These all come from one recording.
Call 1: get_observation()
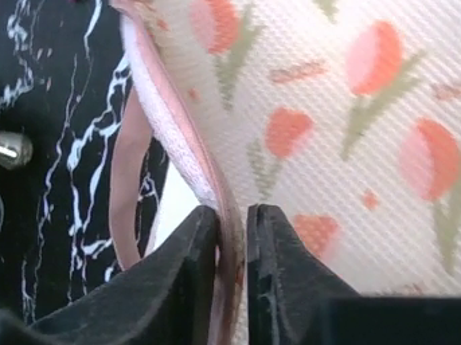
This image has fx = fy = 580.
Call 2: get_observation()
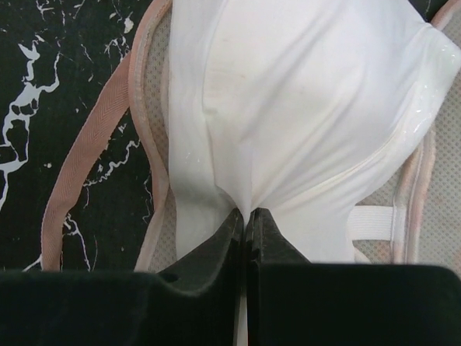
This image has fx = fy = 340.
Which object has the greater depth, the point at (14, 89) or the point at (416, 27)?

Farther: the point at (14, 89)

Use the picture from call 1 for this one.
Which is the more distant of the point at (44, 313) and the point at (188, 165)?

I think the point at (44, 313).

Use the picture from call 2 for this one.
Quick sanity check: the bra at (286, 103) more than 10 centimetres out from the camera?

yes

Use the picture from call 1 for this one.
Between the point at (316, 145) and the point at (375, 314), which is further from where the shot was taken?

That would be the point at (316, 145).

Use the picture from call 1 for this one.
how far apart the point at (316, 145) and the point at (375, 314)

Looks like 18.4 centimetres.

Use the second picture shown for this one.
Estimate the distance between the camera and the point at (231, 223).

Approximately 11.9 centimetres.

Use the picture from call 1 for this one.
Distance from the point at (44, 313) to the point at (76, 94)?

They're about 14.5 centimetres apart.

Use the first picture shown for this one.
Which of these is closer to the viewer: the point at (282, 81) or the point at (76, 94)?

Should be the point at (282, 81).

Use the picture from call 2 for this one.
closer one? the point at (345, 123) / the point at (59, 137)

The point at (345, 123).

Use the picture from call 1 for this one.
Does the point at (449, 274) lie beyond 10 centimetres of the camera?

yes

